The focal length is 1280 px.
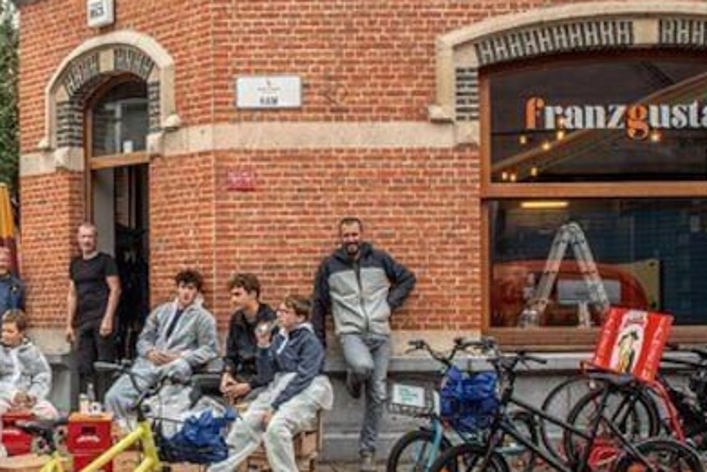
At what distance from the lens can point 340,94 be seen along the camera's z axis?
37.3ft

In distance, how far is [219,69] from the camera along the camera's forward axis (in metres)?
11.3

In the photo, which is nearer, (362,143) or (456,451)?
(456,451)

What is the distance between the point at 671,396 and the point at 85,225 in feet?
17.9

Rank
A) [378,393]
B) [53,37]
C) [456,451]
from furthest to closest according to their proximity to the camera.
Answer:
[53,37], [378,393], [456,451]

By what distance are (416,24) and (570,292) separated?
2.81 meters

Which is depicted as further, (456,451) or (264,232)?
(264,232)

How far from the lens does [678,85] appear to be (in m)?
12.0

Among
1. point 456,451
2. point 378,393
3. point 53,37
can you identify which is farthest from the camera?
point 53,37

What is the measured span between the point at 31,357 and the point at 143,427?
2.60 m

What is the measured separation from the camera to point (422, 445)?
9059 mm

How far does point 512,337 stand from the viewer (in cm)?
1168

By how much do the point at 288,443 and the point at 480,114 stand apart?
161 inches

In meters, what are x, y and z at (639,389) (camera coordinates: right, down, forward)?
(2.13, 1.16, 9.81)

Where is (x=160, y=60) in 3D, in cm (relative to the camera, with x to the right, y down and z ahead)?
(-179, -163, 1179)

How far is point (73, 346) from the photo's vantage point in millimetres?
11918

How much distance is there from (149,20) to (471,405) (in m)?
5.30

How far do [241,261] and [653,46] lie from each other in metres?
4.14

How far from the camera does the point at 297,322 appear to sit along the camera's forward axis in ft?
29.8

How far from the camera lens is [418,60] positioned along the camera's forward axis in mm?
11491

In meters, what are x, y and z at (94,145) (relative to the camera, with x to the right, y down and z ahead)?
(-2.63, -0.93, 12.87)

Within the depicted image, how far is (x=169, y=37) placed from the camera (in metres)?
11.8

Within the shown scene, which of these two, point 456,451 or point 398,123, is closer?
point 456,451
